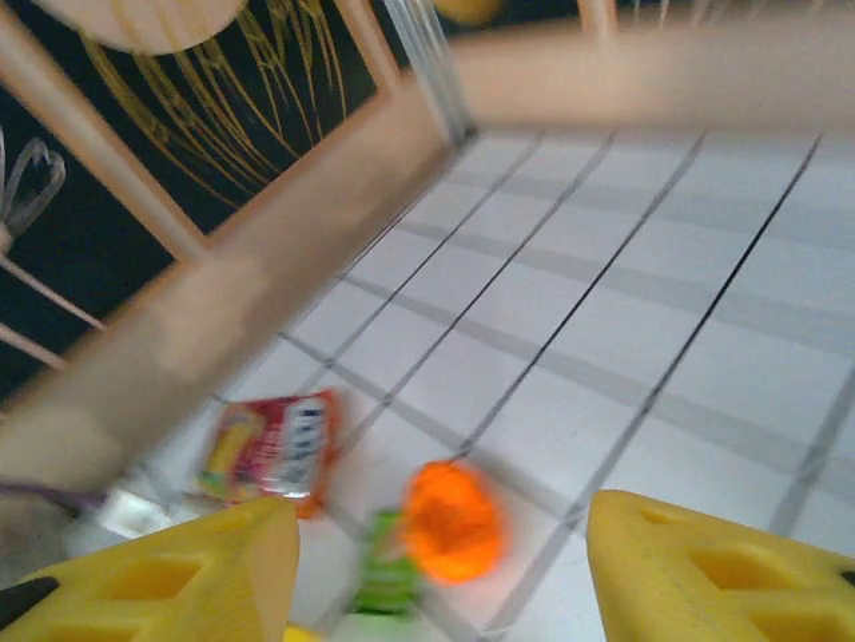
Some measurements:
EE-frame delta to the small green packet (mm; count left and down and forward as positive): 28, 238, 164
